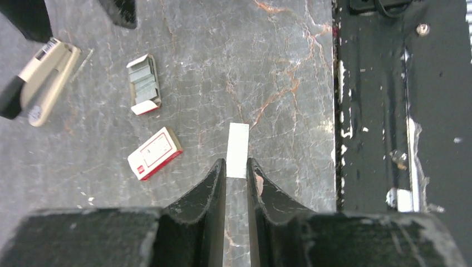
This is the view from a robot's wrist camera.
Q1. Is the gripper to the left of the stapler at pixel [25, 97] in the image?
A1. Nope.

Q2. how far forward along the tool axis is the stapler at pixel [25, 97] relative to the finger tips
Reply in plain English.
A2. Along the gripper's pointing direction, the stapler at pixel [25, 97] lies ahead of the fingertips by 201 millimetres.

